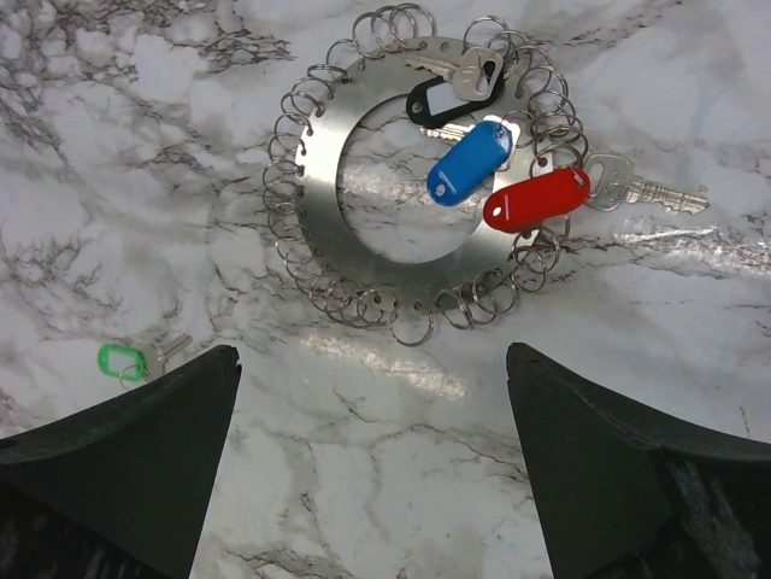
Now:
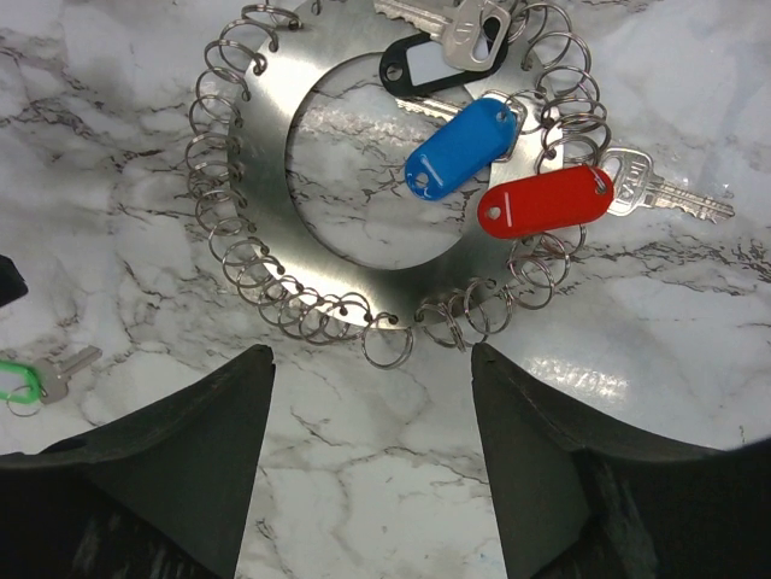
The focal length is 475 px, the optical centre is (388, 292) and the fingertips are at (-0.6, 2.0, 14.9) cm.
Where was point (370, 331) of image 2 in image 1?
[399, 317]
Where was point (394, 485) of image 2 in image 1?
[418, 461]
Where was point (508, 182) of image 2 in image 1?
[508, 186]
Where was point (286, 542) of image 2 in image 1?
[324, 515]
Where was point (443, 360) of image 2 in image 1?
[459, 341]
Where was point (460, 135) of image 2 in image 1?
[468, 151]
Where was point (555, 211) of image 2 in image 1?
[544, 204]
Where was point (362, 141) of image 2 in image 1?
[394, 162]
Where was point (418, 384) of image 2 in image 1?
[439, 364]
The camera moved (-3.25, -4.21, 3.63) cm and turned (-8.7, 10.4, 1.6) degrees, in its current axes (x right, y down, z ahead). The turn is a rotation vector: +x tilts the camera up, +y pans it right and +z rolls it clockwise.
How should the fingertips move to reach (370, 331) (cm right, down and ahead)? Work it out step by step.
Same point in image 1: (399, 317)
Lens distortion: small
Corrected for the turn = (399, 317) rotated by (8.7, -10.4, -1.6) degrees = (312, 245)
Shift in y = 245 - 331 = -86 px
Pixels from centre = 245 - 292 = -47 px
Depth = (focal length * move down - pixels from centre * move ahead) / shift = (475 * (-4.21) - (-47) * 3.63) / (-86) = (-1999.75 - (-170.61)) / (-86) = -1829.14 / (-86) = 21.3 cm
Right of the camera = (x - centre x) * depth / focal length = (370 - 388) * 21.3 / 475 = -0.8 cm
Down from the camera = (y - centre y) * depth / focal length = (331 - 292) * 21.3 / 475 = 1.7 cm
From the fingertips = (right, down, depth) - fingertips = (-0.8, 1.7, 21.3) - (-0.6, 2.0, 14.9) = (-0.2, -0.3, 6.4) cm
If I closed now, would that point be between the fingertips? no
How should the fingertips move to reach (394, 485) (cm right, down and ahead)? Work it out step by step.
Same point in image 1: (418, 461)
Lens distortion: small
Corrected for the turn = (418, 461) rotated by (8.7, -10.4, -1.6) degrees = (335, 384)
Shift in y = 384 - 485 = -101 px
Pixels from centre = 384 - 292 = 92 px
Depth = (focal length * move down - pixels from centre * move ahead) / shift = (475 * (-4.21) - 92 * 3.63) / (-101) = (-1999.75 - 333.96) / (-101) = -2333.71 / (-101) = 23.1 cm
Right of the camera = (x - centre x) * depth / focal length = (394 - 388) * 23.1 / 475 = 0.3 cm
Down from the camera = (y - centre y) * depth / focal length = (485 - 292) * 23.1 / 475 = 9.4 cm
From the fingertips = (right, down, depth) - fingertips = (0.3, 9.4, 23.1) - (-0.6, 2.0, 14.9) = (0.9, 7.4, 8.2) cm
If I closed now, would that point be between the fingertips? no
